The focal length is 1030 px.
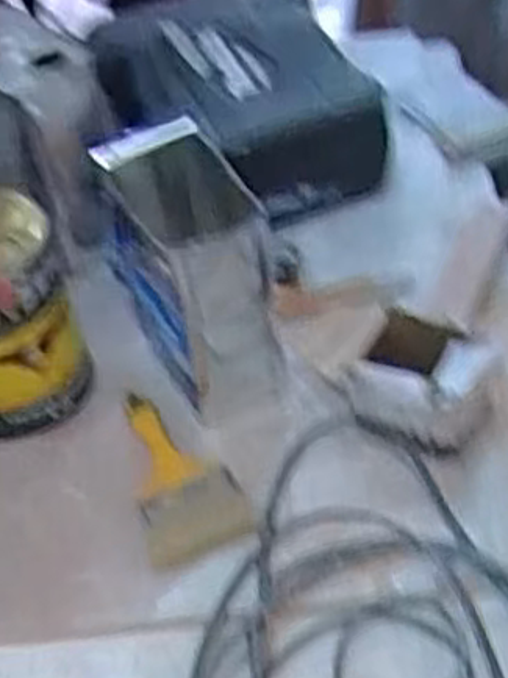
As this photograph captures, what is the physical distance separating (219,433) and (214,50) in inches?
18.71

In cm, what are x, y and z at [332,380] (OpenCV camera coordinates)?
(8.0, 4.3, 106.7)

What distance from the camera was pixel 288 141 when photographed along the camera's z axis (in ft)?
4.062

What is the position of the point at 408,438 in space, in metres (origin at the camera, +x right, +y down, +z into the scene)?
(0.151, 0.096, 1.004)

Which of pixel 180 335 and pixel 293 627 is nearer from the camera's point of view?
pixel 293 627

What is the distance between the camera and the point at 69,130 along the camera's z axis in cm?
117.0

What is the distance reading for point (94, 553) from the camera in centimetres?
99.5

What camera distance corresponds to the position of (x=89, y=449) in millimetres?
1075

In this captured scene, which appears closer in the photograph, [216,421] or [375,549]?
[375,549]

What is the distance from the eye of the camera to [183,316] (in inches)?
40.14

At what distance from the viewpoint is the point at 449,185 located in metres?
1.355

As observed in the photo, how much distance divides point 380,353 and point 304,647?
0.309 meters

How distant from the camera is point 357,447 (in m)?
1.031

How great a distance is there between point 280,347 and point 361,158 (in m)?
0.296

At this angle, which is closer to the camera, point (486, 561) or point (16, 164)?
point (486, 561)

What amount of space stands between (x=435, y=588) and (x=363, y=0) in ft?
4.663

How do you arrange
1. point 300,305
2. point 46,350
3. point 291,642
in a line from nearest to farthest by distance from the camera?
point 291,642 < point 46,350 < point 300,305

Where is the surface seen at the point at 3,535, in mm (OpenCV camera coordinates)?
(-245, 193, 1028)

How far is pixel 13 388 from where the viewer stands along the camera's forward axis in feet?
3.450

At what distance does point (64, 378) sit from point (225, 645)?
0.332 m

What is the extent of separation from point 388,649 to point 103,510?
0.315 meters

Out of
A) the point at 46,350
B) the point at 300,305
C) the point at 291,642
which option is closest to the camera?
the point at 291,642

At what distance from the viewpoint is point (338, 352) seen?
1.068m
